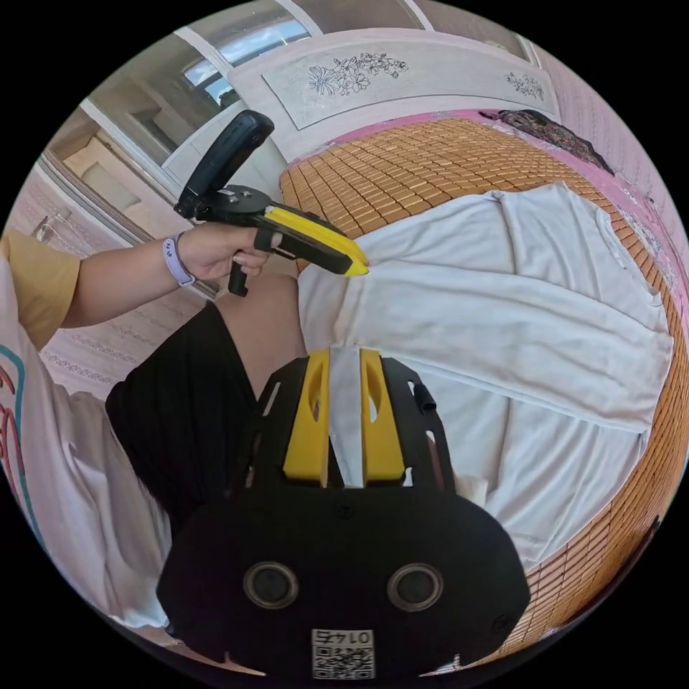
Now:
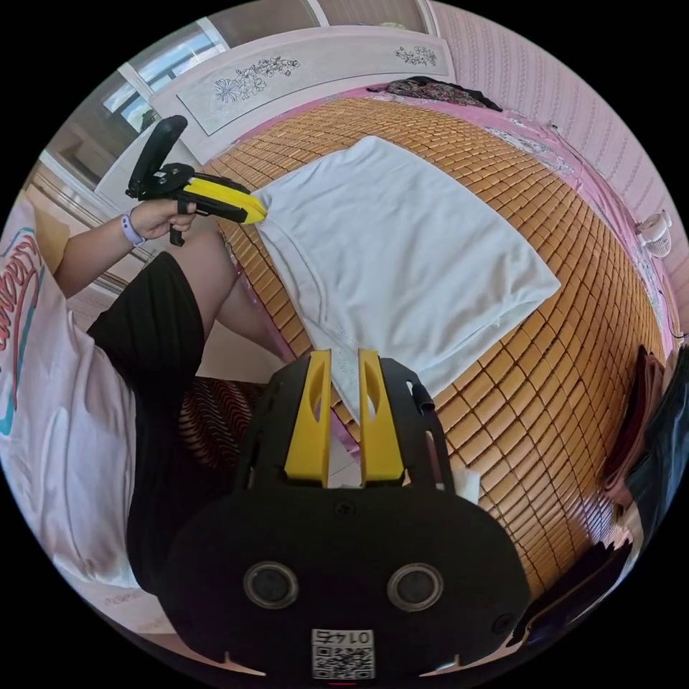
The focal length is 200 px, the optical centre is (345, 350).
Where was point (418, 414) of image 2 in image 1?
on the gripper
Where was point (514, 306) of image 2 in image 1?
out of view
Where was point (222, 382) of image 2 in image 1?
hidden
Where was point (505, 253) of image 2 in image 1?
out of view
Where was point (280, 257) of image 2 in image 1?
hidden
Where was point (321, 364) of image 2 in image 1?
moved
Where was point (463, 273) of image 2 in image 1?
out of view
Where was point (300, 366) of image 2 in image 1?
on the gripper
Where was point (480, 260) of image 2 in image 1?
out of view
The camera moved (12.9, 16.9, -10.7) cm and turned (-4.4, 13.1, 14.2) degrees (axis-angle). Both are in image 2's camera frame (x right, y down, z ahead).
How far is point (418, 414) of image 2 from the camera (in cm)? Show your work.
In image 1: it moves with the camera, so can't triangulate
Depth by eye ≈ 7.6 cm
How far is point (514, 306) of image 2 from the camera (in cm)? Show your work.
In image 1: out of view, so can't triangulate
Depth by eye ≈ 17.8 cm
